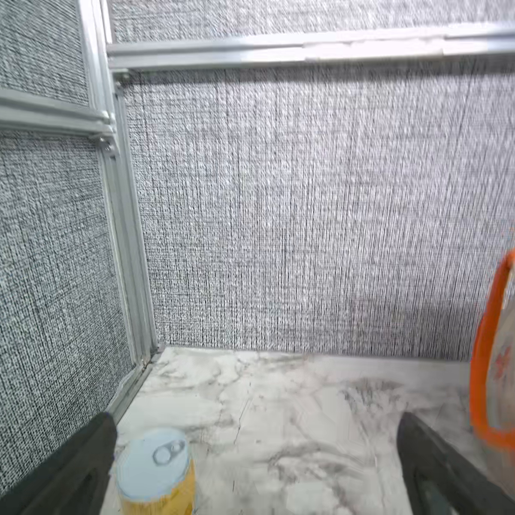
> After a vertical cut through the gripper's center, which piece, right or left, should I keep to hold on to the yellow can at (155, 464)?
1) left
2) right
1
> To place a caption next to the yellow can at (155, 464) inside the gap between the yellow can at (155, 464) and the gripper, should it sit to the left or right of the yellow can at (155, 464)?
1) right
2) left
1
